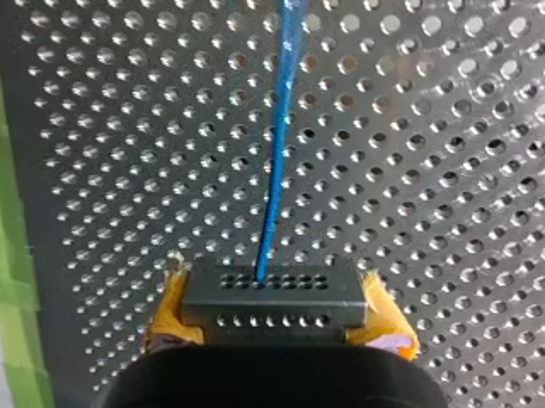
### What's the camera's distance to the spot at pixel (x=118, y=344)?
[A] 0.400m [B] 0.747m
[A]

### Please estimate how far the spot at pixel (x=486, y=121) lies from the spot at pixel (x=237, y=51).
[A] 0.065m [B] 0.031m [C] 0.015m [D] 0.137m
[D]

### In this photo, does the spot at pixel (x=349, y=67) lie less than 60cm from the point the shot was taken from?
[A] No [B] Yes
[B]

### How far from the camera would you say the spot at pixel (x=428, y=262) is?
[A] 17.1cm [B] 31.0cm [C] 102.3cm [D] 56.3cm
[B]

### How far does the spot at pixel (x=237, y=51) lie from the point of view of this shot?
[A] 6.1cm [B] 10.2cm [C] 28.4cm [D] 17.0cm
[C]

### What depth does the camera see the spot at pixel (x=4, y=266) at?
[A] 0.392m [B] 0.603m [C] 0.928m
[A]

